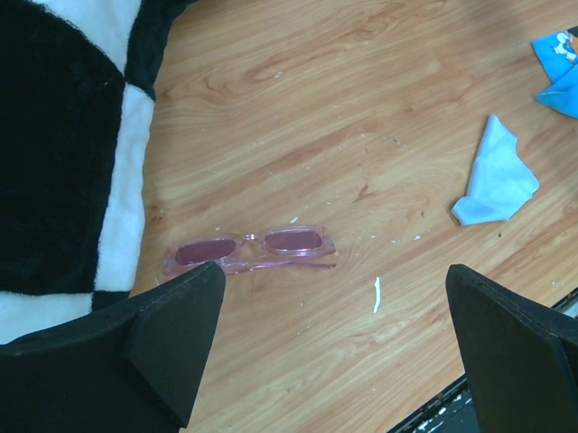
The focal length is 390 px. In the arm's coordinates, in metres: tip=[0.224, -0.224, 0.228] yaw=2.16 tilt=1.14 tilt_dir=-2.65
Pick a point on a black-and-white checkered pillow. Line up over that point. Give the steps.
Black-and-white checkered pillow: at (28, 135)
Going straight down, the gripper lands at: (284, 299)
Offset right in the picture ≈ -0.151 m
Offset up in the picture ≈ 0.071 m
Picture right, in the arm's axes = (cos(yaw), sin(yaw)) = (cos(2.16), sin(2.16)) = (-0.556, 0.831)
Picture up, in the arm's axes = (-sin(yaw), cos(yaw)) = (-0.831, -0.556)
Move = offset right * picture right + offset up * picture up = -0.151 * (-0.556, 0.831) + 0.071 * (-0.831, -0.556) = (0.025, -0.165) m
New position = tip + move = (0.224, -0.224) + (0.025, -0.165) = (0.249, -0.389) m
Length of the move = sqrt(0.025^2 + (-0.165)^2) = 0.167 m
Already lined up (within 0.02 m)? 0.167 >= 0.02, so no
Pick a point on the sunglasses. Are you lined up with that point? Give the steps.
Sunglasses: at (293, 240)
Going straight down, the gripper lands at: (284, 299)
Offset right in the picture ≈ 0.004 m
Offset up in the picture ≈ 0.050 m
Picture right, in the arm's axes = (cos(yaw), sin(yaw)) = (cos(2.16), sin(2.16)) = (-0.556, 0.831)
Picture up, in the arm's axes = (-sin(yaw), cos(yaw)) = (-0.831, -0.556)
Move = offset right * picture right + offset up * picture up = 0.004 * (-0.556, 0.831) + 0.050 * (-0.831, -0.556) = (-0.044, -0.024) m
New position = tip + move = (0.224, -0.224) + (-0.044, -0.024) = (0.180, -0.248) m
Length of the move = sqrt((-0.044)^2 + (-0.024)^2) = 0.050 m
Lined up (within 0.02 m)? 0.050 >= 0.02, so no
